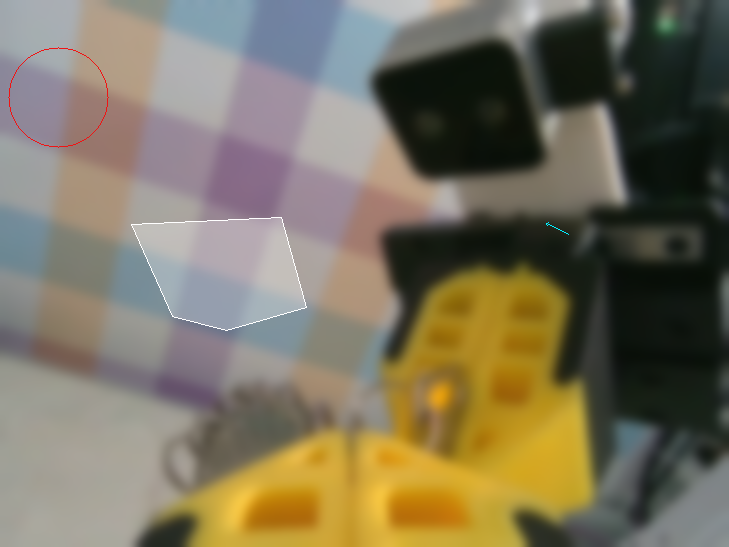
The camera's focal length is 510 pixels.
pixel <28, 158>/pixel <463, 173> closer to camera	pixel <463, 173>
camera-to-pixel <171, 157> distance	58.8 centimeters
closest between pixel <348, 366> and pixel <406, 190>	pixel <406, 190>
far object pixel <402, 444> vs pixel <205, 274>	pixel <205, 274>
